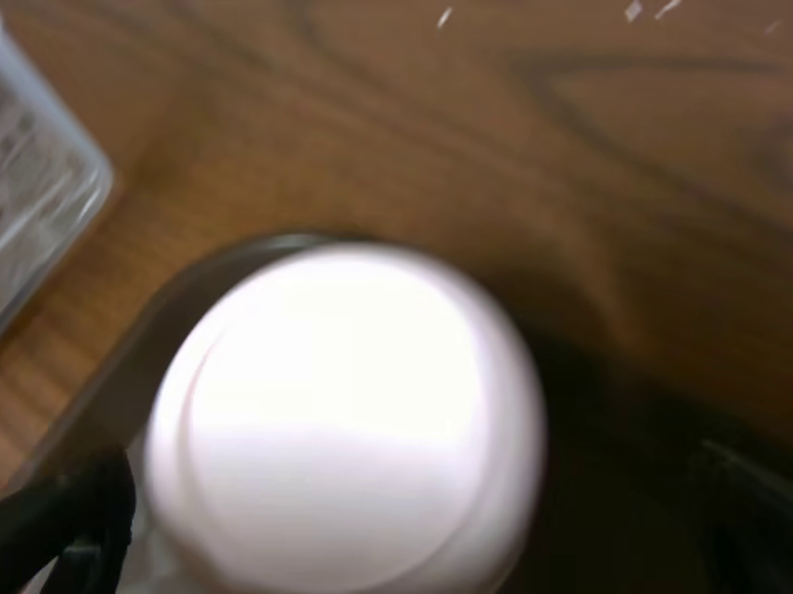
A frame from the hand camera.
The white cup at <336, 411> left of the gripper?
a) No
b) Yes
b
